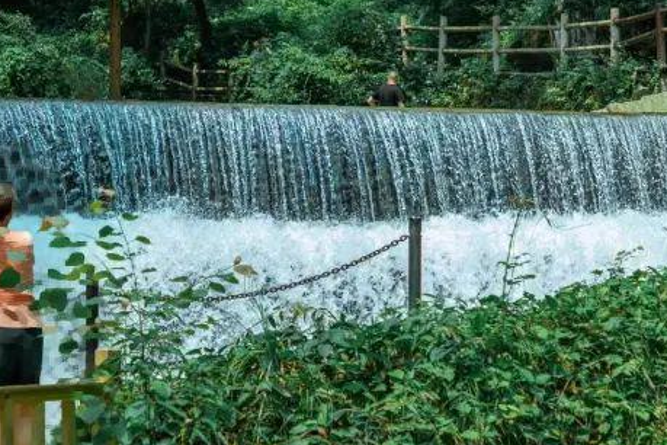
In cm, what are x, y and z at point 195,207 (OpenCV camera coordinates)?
(-142, -16, 1732)

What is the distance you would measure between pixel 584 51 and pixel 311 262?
51.0ft

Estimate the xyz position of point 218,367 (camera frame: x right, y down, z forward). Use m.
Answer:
(-0.50, 0.63, 7.30)

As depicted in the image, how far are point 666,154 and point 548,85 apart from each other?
10.8m

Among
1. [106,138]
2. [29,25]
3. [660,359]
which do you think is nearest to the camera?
[660,359]

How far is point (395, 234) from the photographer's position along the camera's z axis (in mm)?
17467

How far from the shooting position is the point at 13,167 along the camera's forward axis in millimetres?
17019

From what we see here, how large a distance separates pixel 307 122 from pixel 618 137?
346 centimetres

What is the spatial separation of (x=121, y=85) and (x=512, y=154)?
12.5 meters

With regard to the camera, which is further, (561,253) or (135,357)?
(561,253)

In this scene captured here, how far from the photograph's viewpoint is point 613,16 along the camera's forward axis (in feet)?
95.8

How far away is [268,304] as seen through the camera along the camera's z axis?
51.3ft

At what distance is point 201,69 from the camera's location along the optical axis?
109ft

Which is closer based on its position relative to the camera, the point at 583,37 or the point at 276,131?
the point at 276,131

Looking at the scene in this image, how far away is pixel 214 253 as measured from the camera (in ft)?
55.2

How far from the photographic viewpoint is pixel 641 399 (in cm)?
782

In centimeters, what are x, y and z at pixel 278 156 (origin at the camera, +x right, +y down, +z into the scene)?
(-58, -70, 1776)

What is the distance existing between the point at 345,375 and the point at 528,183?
35.9 feet

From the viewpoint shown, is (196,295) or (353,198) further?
(353,198)

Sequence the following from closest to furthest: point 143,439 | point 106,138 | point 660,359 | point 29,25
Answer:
point 143,439 < point 660,359 < point 106,138 < point 29,25

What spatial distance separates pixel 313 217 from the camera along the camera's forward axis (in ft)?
57.8

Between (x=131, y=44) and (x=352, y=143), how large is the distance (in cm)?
1624

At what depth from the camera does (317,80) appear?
30.4 meters
